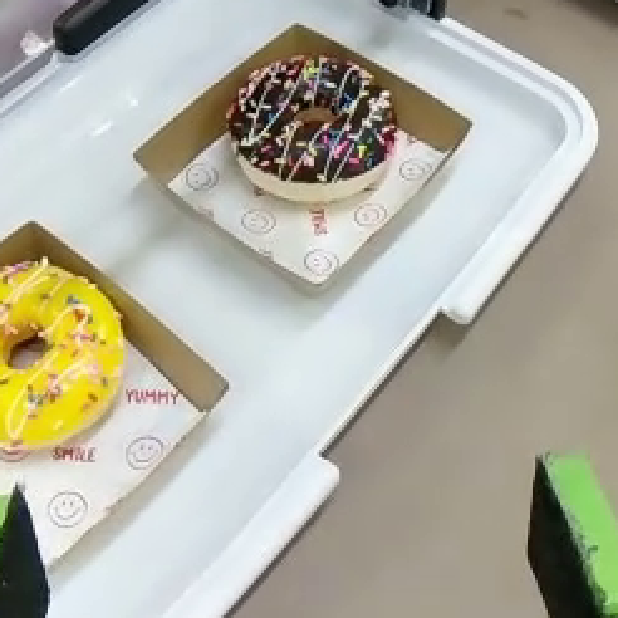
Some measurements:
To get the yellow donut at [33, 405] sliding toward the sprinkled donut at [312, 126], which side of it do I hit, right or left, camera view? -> left
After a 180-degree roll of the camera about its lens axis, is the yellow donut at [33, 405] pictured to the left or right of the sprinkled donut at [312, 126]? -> right
